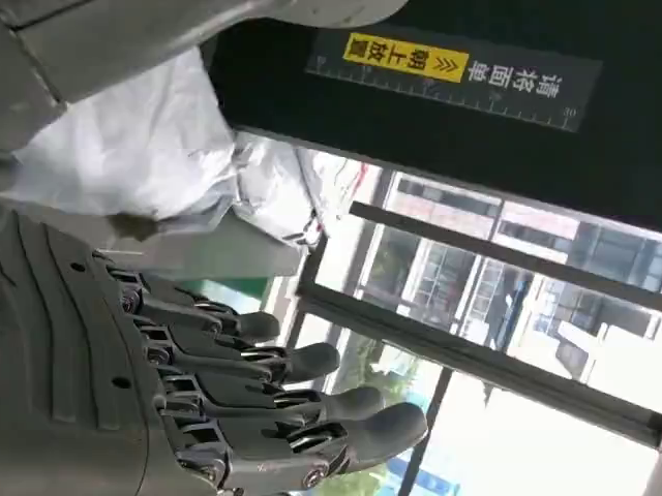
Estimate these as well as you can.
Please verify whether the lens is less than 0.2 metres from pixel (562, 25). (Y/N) N
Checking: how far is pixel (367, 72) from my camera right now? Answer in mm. From where the picture was taken, pixel (367, 72) is about 329 millimetres away.
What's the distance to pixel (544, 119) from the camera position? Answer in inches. Pixel (544, 119) has a depth from the camera of 11.6 inches.
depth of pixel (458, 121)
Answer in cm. The range from the camera to pixel (458, 121) is 31.0 centimetres.
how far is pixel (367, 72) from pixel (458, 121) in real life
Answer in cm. The Euclidean distance from pixel (458, 121) to pixel (367, 72) measures 7.6 centimetres.
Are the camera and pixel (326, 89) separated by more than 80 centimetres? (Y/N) N
